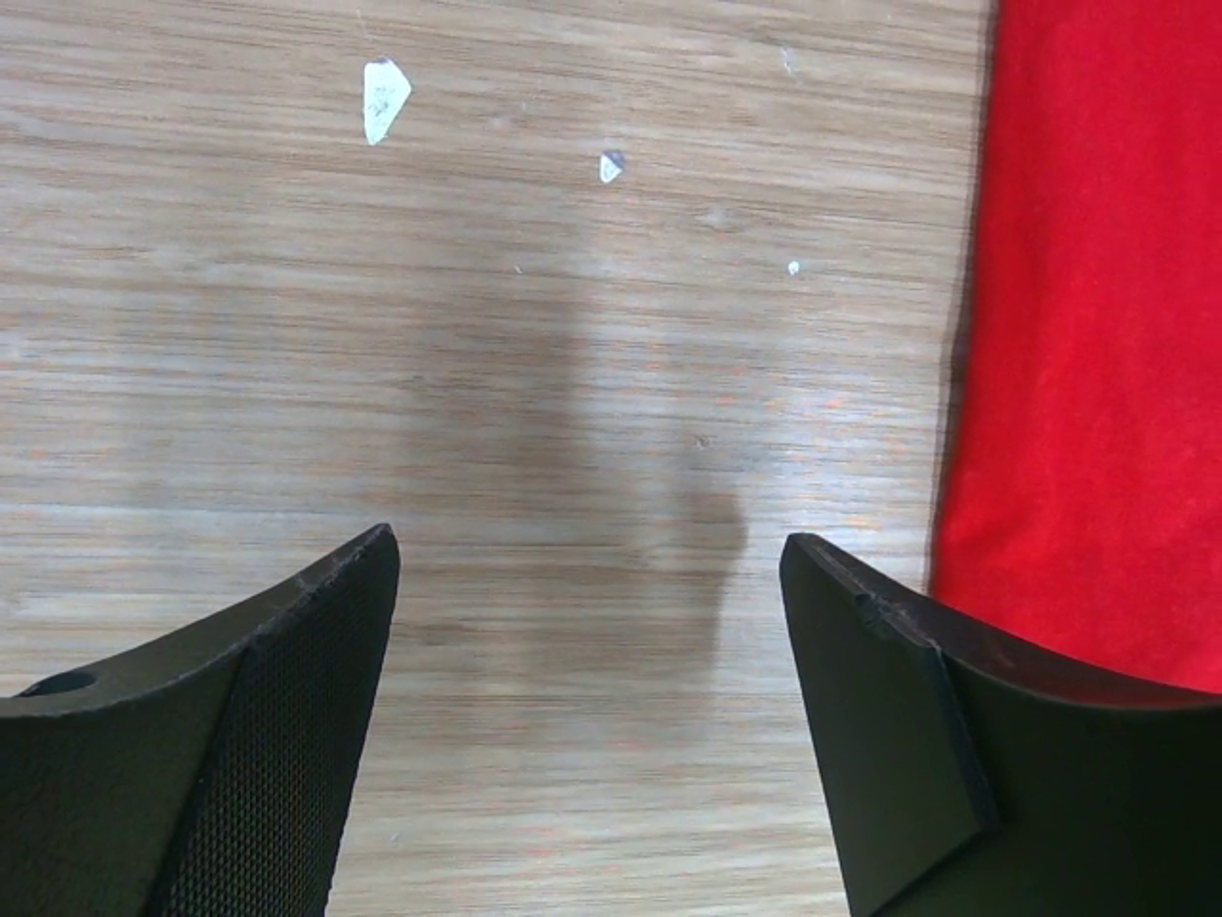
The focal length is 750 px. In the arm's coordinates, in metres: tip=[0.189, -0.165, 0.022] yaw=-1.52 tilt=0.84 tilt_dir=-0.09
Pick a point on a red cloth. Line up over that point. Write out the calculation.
Red cloth: at (1079, 530)
Spot straight below the gripper: (587, 544)
Offset right in the image ≈ 0.117 m
Offset up in the image ≈ 0.001 m
Image right, in the arm's axes = (cos(yaw), sin(yaw)) = (cos(-1.52), sin(-1.52)) = (0.051, -0.999)
Image up, in the arm's axes = (-sin(yaw), cos(yaw)) = (0.999, 0.051)
Move = offset right × image right + offset up × image up = 0.117 × (0.051, -0.999) + 0.001 × (0.999, 0.051) = (0.007, -0.117) m
Target = tip + move = (0.189, -0.165) + (0.007, -0.117) = (0.196, -0.282) m
Length of the move = √(0.007² + (-0.117)²) = 0.117 m
Lined up before the move (within 0.02 m)? 0.117 ≥ 0.02, so no
